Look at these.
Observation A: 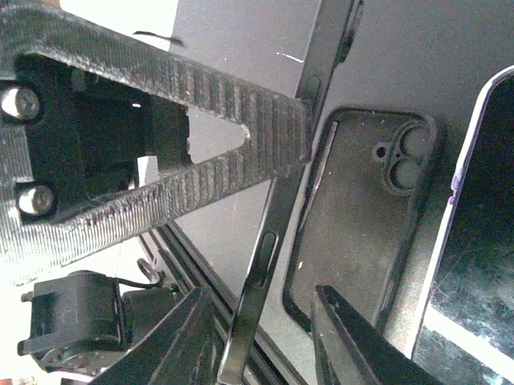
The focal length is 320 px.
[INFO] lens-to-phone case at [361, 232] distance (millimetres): 191
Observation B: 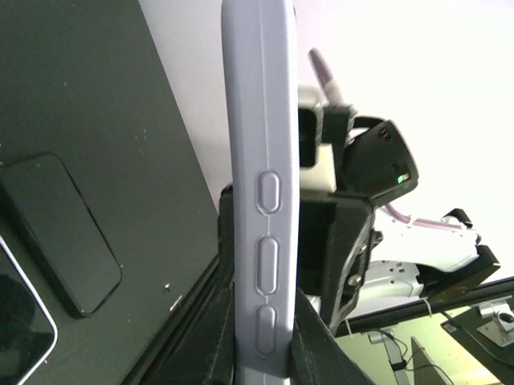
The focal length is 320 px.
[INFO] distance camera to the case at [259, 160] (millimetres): 58
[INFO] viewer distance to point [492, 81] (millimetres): 690
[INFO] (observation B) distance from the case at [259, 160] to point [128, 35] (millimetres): 651
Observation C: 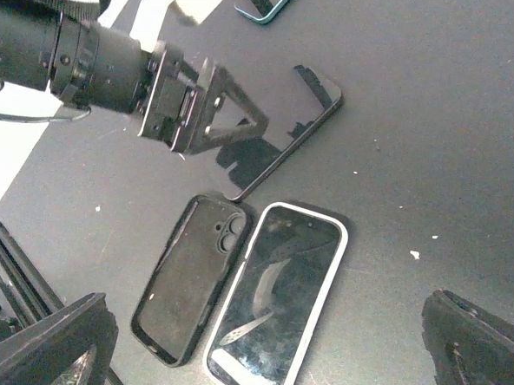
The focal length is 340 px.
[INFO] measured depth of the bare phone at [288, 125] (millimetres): 329
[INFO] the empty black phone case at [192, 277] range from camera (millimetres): 322
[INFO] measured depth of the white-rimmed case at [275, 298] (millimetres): 273
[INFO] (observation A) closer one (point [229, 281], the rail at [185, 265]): point [229, 281]
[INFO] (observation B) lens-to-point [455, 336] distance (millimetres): 809
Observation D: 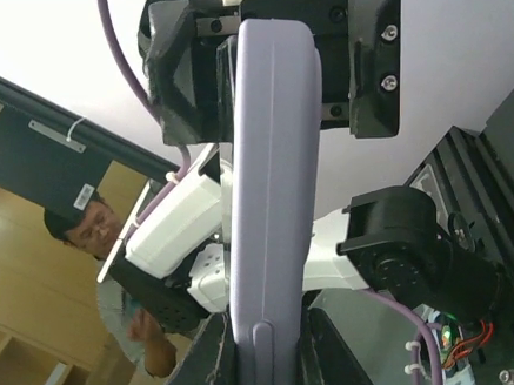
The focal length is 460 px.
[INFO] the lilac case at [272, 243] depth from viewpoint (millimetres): 75
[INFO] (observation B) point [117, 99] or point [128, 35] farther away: point [128, 35]
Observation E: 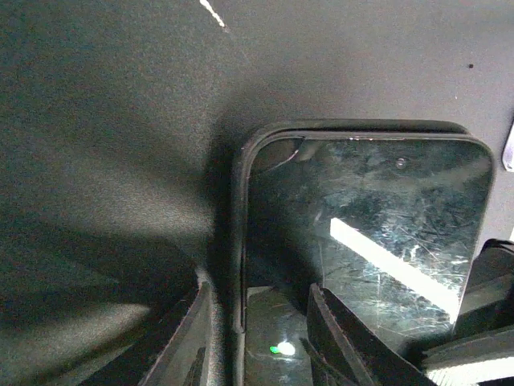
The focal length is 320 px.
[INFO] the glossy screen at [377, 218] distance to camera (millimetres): 103
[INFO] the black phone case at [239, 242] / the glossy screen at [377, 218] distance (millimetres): 46
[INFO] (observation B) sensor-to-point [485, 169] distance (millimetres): 721
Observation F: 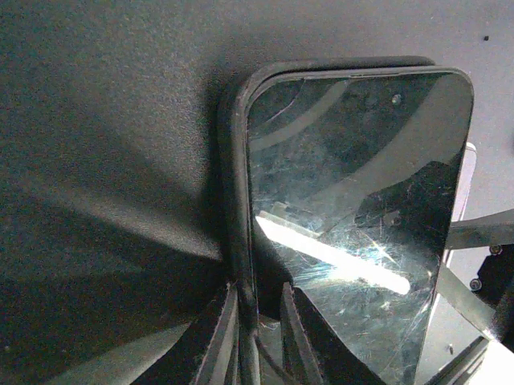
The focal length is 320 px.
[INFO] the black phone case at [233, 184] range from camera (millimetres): 80
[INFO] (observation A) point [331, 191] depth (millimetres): 213
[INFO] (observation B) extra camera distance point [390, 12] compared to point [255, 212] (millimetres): 642
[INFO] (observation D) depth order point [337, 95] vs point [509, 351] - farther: point [509, 351]
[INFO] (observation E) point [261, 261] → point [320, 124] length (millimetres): 46
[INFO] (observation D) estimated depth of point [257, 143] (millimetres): 73
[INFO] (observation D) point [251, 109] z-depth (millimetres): 72
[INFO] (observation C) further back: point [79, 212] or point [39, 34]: point [79, 212]
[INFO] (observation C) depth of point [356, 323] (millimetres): 240
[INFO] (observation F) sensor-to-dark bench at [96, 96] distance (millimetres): 61
